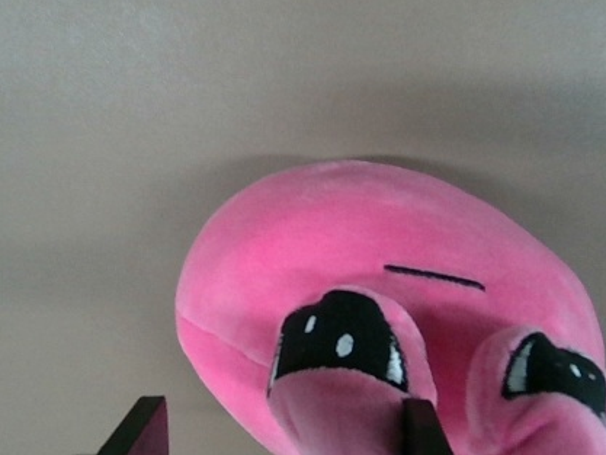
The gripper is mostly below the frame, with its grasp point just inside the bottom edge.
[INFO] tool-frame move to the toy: right 2.1cm / up 4.2cm / forward 2.1cm
